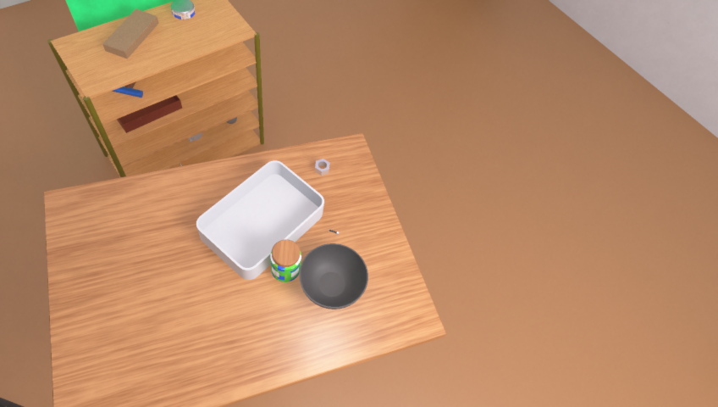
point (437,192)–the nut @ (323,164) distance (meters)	1.2
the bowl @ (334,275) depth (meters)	1.2
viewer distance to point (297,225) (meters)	1.3
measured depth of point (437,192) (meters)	2.5
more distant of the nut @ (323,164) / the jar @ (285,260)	nut
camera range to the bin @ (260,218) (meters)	1.3
